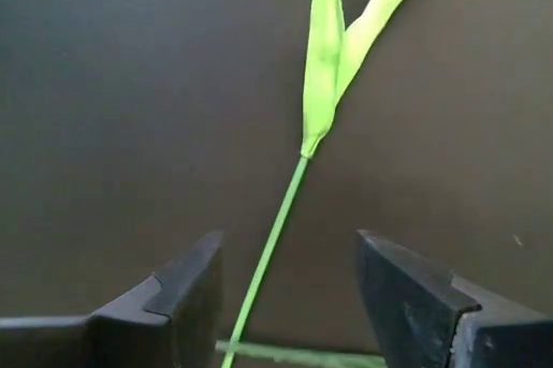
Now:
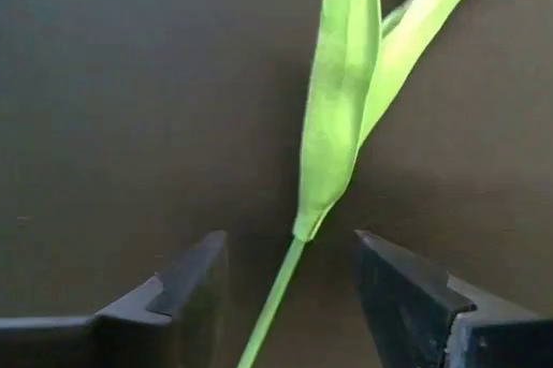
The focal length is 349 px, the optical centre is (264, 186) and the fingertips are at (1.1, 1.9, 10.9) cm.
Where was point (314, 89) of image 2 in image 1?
[308, 62]
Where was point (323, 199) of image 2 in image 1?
[317, 130]
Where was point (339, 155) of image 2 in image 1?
[325, 97]
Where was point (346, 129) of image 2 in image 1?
[328, 84]
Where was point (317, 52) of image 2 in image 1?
[309, 41]
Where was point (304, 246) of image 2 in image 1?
[305, 166]
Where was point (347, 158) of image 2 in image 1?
[330, 102]
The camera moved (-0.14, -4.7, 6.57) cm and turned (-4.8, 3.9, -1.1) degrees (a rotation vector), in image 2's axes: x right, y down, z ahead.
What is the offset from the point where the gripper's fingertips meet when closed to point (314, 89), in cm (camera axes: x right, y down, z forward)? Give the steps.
Match in image 1: (308, 62)
Lens distortion: small
Without the rotation = (308, 62) rotated by (4.8, -3.9, 1.1) degrees = (288, 30)
Disparity in y = 30 - 89 = -59 px
Pixels from centre = 30 - 186 = -156 px
Depth = (focal length * move down - pixels from centre * move ahead) / disparity = (349 * (-4.7) - (-156) * 6.57) / (-59) = (-1640.3 - (-1024.92)) / (-59) = -615.38 / (-59) = 10.4 cm
Right of the camera = (x - centre x) * depth / focal length = (314 - 264) * 10.4 / 349 = 1.5 cm
Down from the camera = (y - centre y) * depth / focal length = (89 - 186) * 10.4 / 349 = -2.9 cm
From the fingertips = (right, down, depth) - fingertips = (1.5, -2.9, 10.4) - (1.1, 1.9, 10.9) = (0.4, -4.8, -0.5) cm
Would closing now pinch that exact spot? no
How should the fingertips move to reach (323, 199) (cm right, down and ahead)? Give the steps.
Match in image 1: (317, 130)
Lens distortion: small
Without the rotation = (317, 130) rotated by (4.8, -3.9, 1.1) degrees = (295, 101)
Disparity in y = 101 - 199 = -98 px
Pixels from centre = 101 - 186 = -85 px
Depth = (focal length * move down - pixels from centre * move ahead) / disparity = (349 * (-4.7) - (-85) * 6.57) / (-98) = (-1640.3 - (-558.45)) / (-98) = -1081.85 / (-98) = 11.0 cm
Right of the camera = (x - centre x) * depth / focal length = (323 - 264) * 11.0 / 349 = 1.9 cm
Down from the camera = (y - centre y) * depth / focal length = (199 - 186) * 11.0 / 349 = 0.4 cm
From the fingertips = (right, down, depth) - fingertips = (1.9, 0.4, 11.0) - (1.1, 1.9, 10.9) = (0.8, -1.5, 0.1) cm
Would closing now pinch that exact spot? maybe
